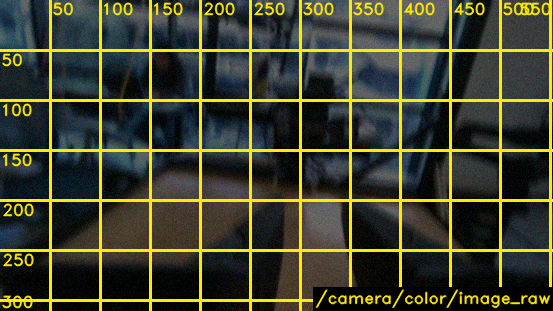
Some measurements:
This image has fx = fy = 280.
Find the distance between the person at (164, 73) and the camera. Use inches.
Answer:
94.7
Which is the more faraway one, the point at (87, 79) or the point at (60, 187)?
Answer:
point at (87, 79)
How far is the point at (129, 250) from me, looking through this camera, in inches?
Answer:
17.4
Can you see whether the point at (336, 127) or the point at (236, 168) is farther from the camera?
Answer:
point at (236, 168)
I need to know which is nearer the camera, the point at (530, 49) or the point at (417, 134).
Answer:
point at (417, 134)
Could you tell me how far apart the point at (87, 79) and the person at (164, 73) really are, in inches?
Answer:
55.3
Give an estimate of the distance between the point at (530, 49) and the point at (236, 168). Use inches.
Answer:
109.0
